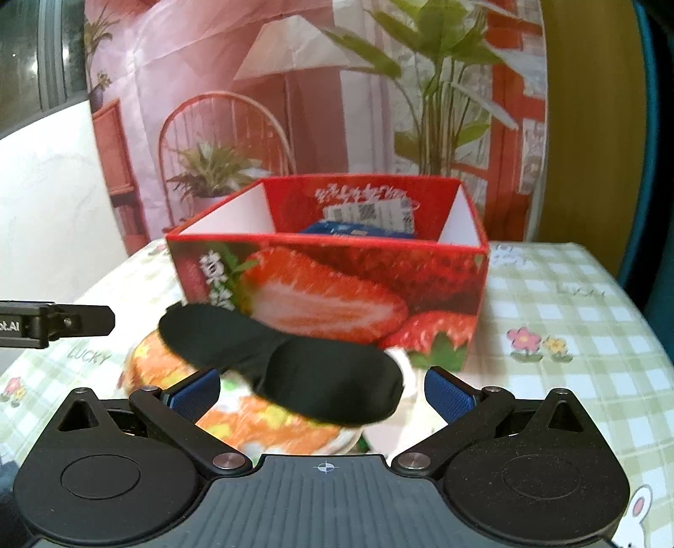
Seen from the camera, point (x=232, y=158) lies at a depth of 630 millimetres.
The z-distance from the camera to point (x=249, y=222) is 441 millimetres.
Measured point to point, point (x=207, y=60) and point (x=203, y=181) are 296 millimetres apart.
